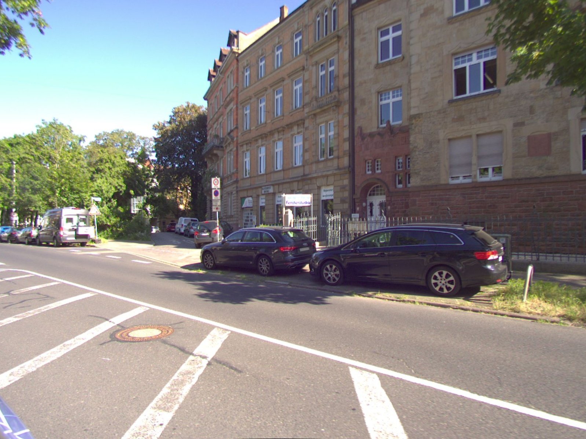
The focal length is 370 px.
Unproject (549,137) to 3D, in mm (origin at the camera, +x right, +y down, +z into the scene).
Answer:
(9414, -2932, 13684)

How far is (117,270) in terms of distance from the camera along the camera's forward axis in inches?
470

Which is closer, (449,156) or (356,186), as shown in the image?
(449,156)

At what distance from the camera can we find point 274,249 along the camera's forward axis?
35.5 ft

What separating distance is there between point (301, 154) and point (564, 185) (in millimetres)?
17523

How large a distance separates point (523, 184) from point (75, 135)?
178ft

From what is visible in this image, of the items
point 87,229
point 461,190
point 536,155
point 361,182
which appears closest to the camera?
point 536,155

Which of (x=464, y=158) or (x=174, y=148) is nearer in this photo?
(x=464, y=158)

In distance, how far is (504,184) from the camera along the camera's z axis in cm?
1459

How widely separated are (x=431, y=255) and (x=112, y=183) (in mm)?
38180

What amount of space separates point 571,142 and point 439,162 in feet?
14.9

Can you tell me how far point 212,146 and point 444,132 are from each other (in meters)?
24.8

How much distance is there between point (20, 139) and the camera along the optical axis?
4422cm

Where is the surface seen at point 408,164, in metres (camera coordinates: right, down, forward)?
(5.96, -2.79, 19.09)

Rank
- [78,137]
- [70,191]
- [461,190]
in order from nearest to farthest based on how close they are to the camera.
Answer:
[461,190] < [70,191] < [78,137]

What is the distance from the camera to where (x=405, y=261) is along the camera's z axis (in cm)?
815

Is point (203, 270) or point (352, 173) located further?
point (352, 173)

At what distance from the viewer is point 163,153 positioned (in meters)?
46.0

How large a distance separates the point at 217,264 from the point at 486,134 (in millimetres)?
11921

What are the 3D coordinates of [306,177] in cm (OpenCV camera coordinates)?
(88, -270, 2424)

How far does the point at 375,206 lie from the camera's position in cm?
2082

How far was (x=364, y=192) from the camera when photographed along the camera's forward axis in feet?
68.2

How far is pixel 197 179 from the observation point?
163 ft
